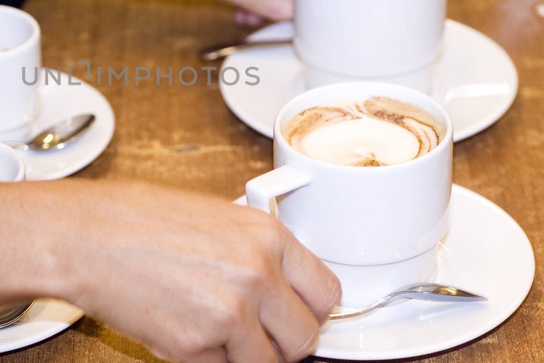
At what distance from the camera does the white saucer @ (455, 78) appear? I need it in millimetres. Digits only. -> 851
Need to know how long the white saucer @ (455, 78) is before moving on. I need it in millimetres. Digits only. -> 156
